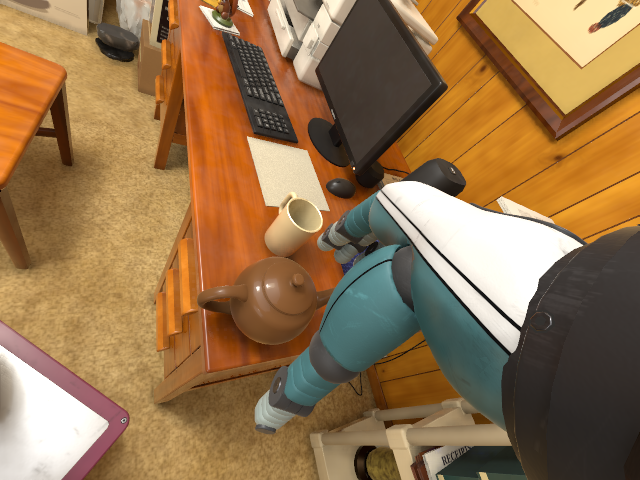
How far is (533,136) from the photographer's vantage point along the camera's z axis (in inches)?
38.43

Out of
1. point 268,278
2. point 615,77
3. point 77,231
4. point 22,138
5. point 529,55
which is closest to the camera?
point 268,278

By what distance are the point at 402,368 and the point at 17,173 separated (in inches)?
69.42

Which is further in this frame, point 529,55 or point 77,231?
point 77,231

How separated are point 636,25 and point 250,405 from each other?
5.627 feet

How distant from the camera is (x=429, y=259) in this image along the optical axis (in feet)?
0.25

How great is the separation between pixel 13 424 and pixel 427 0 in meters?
1.86

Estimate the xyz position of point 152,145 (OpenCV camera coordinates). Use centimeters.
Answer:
(-85.8, -48.4, 147.7)

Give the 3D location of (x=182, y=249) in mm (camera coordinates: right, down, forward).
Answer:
(-300, 21, 630)

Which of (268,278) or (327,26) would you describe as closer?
(268,278)

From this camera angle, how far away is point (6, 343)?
0.867 ft

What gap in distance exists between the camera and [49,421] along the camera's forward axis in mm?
254

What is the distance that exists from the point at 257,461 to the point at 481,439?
797 mm

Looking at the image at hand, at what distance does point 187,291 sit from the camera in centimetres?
58.8

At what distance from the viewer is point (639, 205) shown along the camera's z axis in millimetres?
770

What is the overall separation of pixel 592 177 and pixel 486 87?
50.7 centimetres

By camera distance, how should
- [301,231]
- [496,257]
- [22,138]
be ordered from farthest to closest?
[22,138], [301,231], [496,257]

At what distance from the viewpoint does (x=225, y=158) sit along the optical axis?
0.66 metres

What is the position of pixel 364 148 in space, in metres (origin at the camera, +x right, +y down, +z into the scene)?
(0.114, -0.235, 0.740)

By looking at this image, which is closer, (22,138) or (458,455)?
(22,138)

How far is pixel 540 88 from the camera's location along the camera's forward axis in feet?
3.13

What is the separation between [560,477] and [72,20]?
232.6cm

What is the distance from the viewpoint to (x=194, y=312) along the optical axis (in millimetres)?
579
